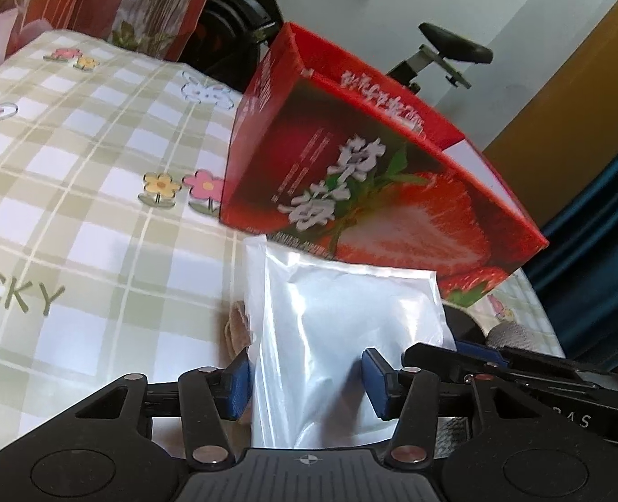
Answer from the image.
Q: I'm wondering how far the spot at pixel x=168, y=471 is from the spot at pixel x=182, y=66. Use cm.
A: 49.5
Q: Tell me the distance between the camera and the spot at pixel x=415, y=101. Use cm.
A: 40.4
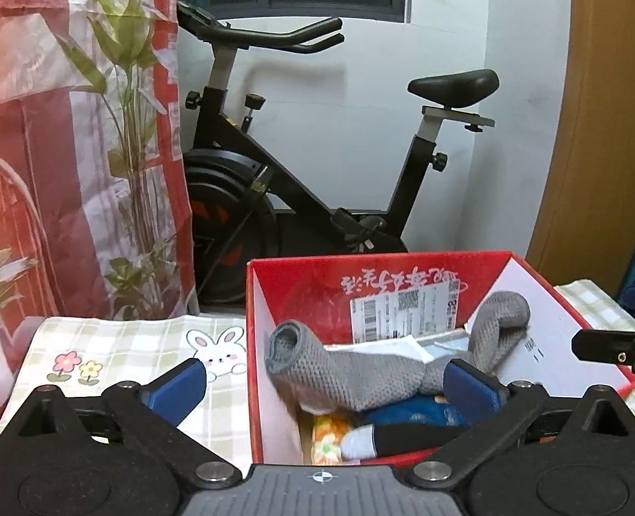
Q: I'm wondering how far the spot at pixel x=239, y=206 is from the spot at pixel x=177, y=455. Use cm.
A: 100.3
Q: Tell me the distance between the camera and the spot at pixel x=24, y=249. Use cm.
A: 39.2
